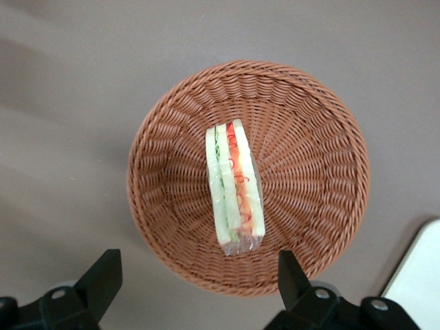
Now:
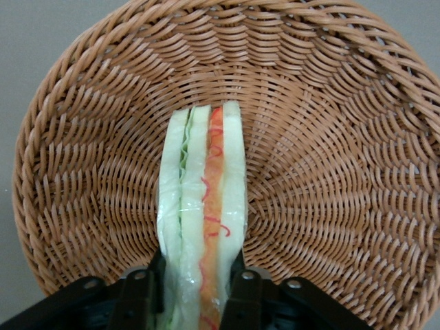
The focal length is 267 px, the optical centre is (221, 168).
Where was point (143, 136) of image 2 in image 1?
[189, 146]
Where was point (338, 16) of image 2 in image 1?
[282, 72]
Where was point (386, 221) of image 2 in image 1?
[334, 171]
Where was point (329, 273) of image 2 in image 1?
[310, 210]
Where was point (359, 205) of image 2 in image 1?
[318, 165]
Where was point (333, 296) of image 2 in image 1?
[315, 224]
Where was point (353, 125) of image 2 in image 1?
[305, 121]
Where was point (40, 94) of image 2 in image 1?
[141, 130]
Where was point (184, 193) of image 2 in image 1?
[221, 166]
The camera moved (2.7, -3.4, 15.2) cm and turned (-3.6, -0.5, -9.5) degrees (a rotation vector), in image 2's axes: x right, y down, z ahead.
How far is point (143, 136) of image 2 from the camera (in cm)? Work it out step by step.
Same point in image 1: (189, 146)
Lens distortion: small
Corrected for the turn = (189, 146) rotated by (3.6, 0.5, 9.5) degrees = (197, 124)
Parallax in x = 197 - 143 = 54 px
Pixels from centre = 197 - 221 = -24 px
Depth = (focal length * move right - pixels from centre * move ahead) / parallax = (267 * 2.7 - (-24) * 15.2) / 54 = (720.9 - (-364.8)) / 54 = 1085.7 / 54 = 20.1 cm
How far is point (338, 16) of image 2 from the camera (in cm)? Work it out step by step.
Same point in image 1: (282, 72)
Lens distortion: small
Corrected for the turn = (282, 72) rotated by (3.6, 0.5, 9.5) degrees = (303, 64)
Parallax in y = 64 - 16 = 48 px
Pixels from centre = 64 - 168 = -104 px
Depth = (focal length * move down - pixels from centre * move ahead) / parallax = (267 * (-3.4) - (-104) * 15.2) / 48 = (-907.8 - (-1580.8)) / 48 = 673 / 48 = 14.0 cm
